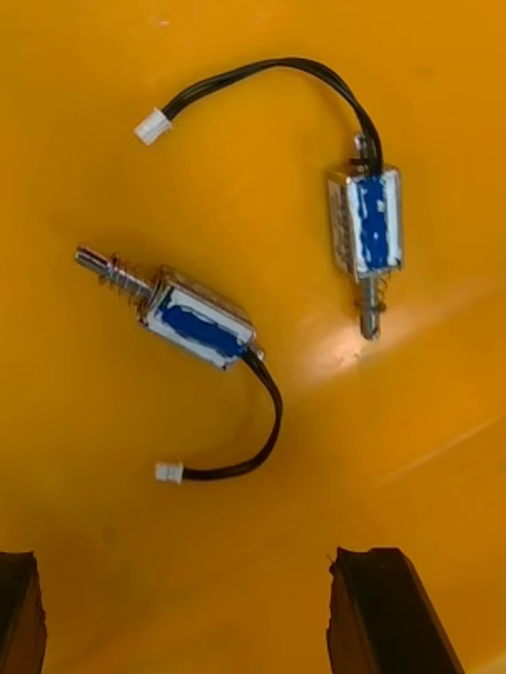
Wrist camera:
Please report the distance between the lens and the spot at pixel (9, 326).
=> About 180 millimeters.
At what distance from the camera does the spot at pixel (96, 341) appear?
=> About 189 millimeters.
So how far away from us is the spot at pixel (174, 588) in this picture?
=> About 246 millimeters.
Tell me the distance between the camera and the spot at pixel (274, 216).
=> About 183 millimeters.
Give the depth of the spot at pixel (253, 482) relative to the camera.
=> About 230 millimeters.
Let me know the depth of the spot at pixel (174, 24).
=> About 151 millimeters.
